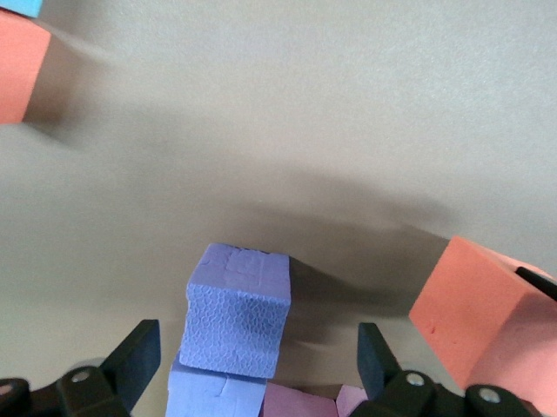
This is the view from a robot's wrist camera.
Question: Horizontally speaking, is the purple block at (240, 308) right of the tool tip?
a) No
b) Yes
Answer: a) No

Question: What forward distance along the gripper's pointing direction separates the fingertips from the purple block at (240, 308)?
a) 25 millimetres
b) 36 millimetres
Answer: a) 25 millimetres

